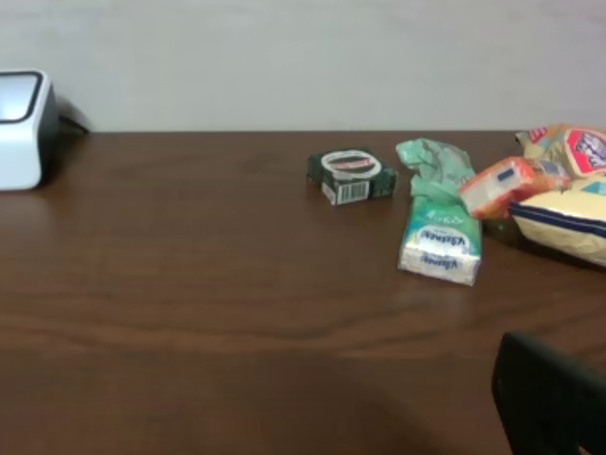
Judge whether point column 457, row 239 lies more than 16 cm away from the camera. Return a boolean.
true
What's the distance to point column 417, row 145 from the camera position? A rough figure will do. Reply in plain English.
The camera is separated from point column 417, row 145 by 52 cm.
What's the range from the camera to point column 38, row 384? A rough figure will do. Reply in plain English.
The camera sees point column 38, row 384 at a depth of 29 cm.
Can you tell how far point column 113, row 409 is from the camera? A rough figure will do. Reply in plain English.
Point column 113, row 409 has a depth from the camera of 28 cm.
